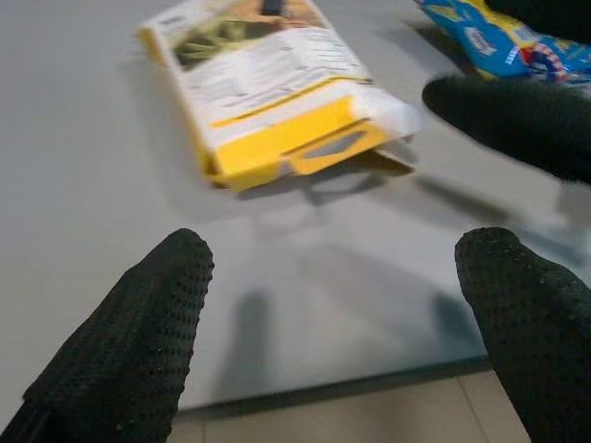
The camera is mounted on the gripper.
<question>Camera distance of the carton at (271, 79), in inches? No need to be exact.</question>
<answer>8 inches</answer>
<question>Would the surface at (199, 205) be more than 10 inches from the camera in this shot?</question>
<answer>No</answer>
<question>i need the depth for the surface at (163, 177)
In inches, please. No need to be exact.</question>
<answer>8 inches</answer>
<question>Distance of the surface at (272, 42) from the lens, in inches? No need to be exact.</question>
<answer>9 inches</answer>
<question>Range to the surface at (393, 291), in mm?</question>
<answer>164 millimetres</answer>
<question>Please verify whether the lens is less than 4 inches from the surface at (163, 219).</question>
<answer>No</answer>
